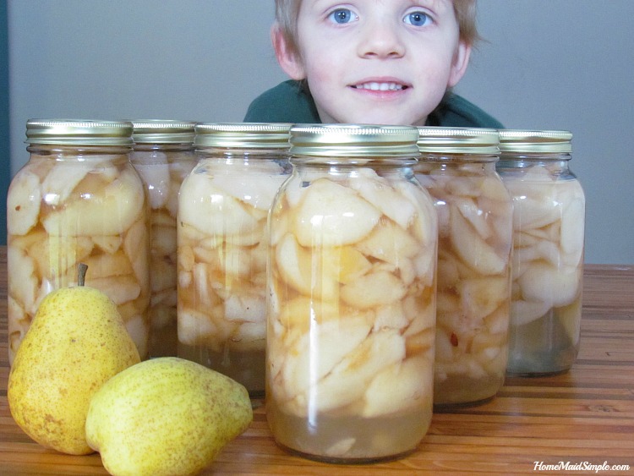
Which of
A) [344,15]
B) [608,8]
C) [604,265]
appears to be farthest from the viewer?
[608,8]

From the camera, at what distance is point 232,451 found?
62cm

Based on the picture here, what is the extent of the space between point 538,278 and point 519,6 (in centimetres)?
202

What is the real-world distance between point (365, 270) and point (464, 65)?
65cm

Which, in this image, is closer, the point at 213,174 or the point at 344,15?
the point at 213,174

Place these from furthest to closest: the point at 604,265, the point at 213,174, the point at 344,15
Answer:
the point at 604,265
the point at 344,15
the point at 213,174

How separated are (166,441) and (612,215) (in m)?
2.47

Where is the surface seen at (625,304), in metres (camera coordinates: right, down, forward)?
(0.39, 0.08, 1.12)

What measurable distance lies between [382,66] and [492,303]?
1.19 ft

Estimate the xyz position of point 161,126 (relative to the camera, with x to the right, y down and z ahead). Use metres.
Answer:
(-0.14, -0.10, 0.80)

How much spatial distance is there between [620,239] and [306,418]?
239 centimetres

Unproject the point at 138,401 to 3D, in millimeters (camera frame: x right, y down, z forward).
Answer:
(-113, 103, 562)

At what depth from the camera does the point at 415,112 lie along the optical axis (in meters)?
1.03

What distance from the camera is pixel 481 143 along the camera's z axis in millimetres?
714

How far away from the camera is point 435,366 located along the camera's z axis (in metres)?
0.72

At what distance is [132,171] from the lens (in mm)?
743

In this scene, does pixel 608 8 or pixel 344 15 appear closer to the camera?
pixel 344 15

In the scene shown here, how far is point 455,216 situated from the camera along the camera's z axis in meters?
0.72

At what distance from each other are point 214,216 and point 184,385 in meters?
0.18

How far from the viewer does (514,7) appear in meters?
2.66

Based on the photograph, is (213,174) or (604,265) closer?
(213,174)

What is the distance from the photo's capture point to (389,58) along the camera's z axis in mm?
1000

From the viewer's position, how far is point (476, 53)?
2.59 meters
